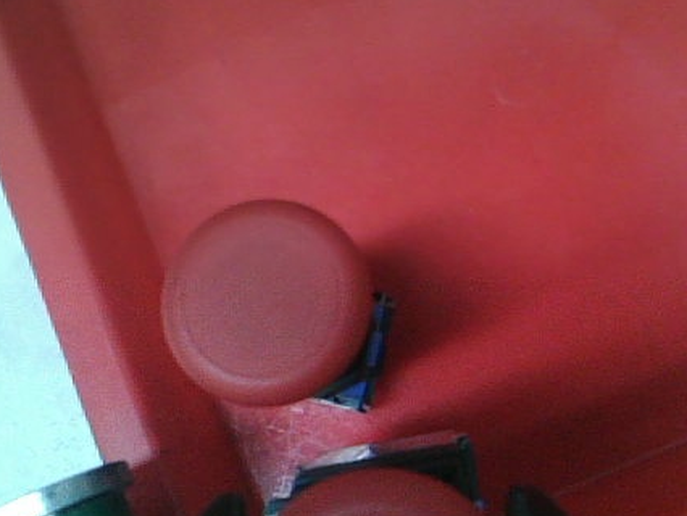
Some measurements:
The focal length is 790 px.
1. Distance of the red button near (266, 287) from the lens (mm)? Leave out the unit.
134
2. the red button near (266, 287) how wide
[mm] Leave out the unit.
36
